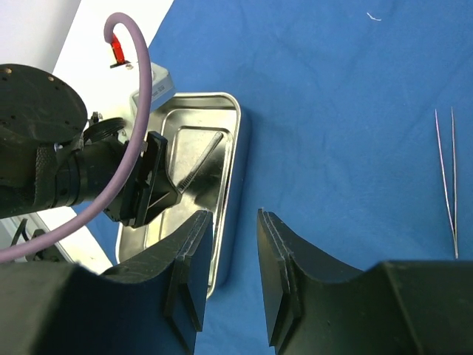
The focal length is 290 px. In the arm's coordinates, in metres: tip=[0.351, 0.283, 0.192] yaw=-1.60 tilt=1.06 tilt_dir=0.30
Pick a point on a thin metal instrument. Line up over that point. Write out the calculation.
Thin metal instrument: pixel (452, 217)
Where the gripper would land: (316, 209)
Error right in the image ≈ 0.117 m
Error up in the image ≈ -0.006 m
Image right, in the arm's axes = (cos(yaw), sin(yaw)) = (cos(-1.60), sin(-1.60)) = (-0.029, -1.000)
Image up, in the arm's axes = (-sin(yaw), cos(yaw)) = (1.000, -0.029)
Move = error right · image right + error up · image up = 0.117 · (-0.029, -1.000) + (-0.006) · (1.000, -0.029) = (-0.009, -0.117) m
New position = tip + move = (0.351, 0.283) + (-0.009, -0.117) = (0.342, 0.166) m
Length of the move = √((-0.009)² + (-0.117)²) = 0.117 m
Already lined up (within 0.02 m)? 0.117 ≥ 0.02, so no
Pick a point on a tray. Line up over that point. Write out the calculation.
Tray: pixel (202, 125)
Where the gripper would land: (316, 209)
Error right in the image ≈ -0.147 m
Error up in the image ≈ 0.110 m
Image right, in the arm's axes = (cos(yaw), sin(yaw)) = (cos(-1.60), sin(-1.60)) = (-0.029, -1.000)
Image up, in the arm's axes = (-sin(yaw), cos(yaw)) = (1.000, -0.029)
Move = error right · image right + error up · image up = -0.147 · (-0.029, -1.000) + 0.110 · (1.000, -0.029) = (0.114, 0.144) m
New position = tip + move = (0.351, 0.283) + (0.114, 0.144) = (0.465, 0.427) m
Length of the move = √(0.114² + 0.144²) = 0.184 m
Already lined up (within 0.02 m)? 0.184 ≥ 0.02, so no
